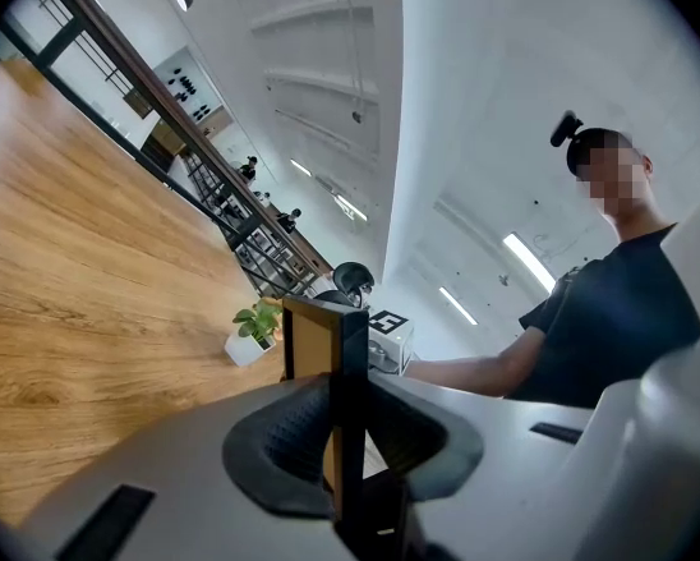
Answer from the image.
In this image, the depth of the spot at (305, 198) is roughly eighteen feet.
From the look of it, the spot at (390, 231) is nine feet from the camera.
From the viewpoint of this photo, the spot at (487, 238) is nine feet away.
Looking at the spot at (311, 268) and the spot at (299, 230), what sits nearer the lens is the spot at (311, 268).
